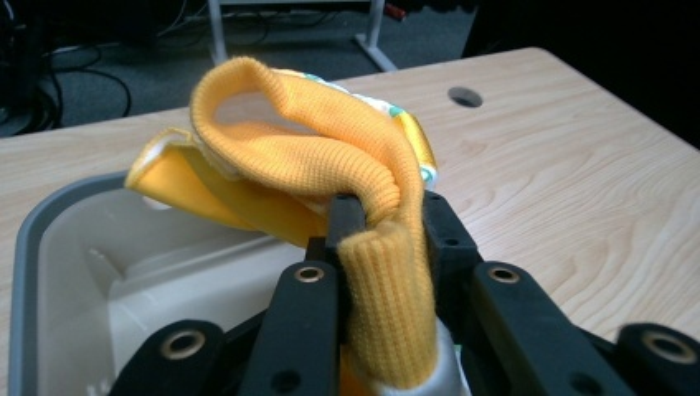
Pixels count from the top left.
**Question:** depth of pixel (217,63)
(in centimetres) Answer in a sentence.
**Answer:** The camera depth at pixel (217,63) is 151.1 centimetres.

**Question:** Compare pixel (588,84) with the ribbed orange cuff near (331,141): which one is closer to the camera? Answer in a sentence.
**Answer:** The nearer to the camera, of pixel (588,84) and the ribbed orange cuff near (331,141), is the ribbed orange cuff near (331,141).

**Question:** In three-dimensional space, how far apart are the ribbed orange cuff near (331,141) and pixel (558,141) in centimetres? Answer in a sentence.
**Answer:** From the ribbed orange cuff near (331,141) to pixel (558,141) it is 44.3 centimetres.

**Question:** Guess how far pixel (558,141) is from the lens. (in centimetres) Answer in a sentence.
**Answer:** Along the camera's viewing axis, pixel (558,141) is 45.4 centimetres out.

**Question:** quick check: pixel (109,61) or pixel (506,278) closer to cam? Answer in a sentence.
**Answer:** The nearer to the camera, of pixel (109,61) and pixel (506,278), is pixel (506,278).

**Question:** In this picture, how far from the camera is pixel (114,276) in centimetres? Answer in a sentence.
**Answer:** Pixel (114,276) is at a depth of 24.9 centimetres.

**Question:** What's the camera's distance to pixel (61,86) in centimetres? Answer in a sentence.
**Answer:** Pixel (61,86) is at a depth of 133.4 centimetres.

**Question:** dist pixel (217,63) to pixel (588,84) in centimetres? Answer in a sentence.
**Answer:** Pixel (217,63) and pixel (588,84) are 139.2 centimetres apart.

